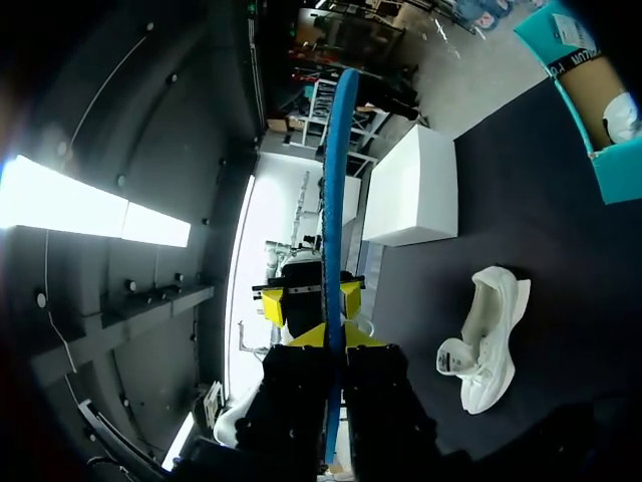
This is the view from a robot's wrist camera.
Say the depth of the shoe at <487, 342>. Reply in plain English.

From the viewpoint of this photo, the shoe at <487, 342> is 23.5cm away.

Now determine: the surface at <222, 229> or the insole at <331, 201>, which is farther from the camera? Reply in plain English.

Measured from the camera, the farther of the surface at <222, 229> and the insole at <331, 201> is the surface at <222, 229>.

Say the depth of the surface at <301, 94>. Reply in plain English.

The estimated depth of the surface at <301, 94> from the camera is 278.5cm.

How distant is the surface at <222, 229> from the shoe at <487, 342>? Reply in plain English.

The shoe at <487, 342> and the surface at <222, 229> sit about 513.2cm from each other.

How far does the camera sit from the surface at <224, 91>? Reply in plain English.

From the viewpoint of this photo, the surface at <224, 91> is 261.0cm away.

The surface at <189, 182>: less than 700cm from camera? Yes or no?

yes

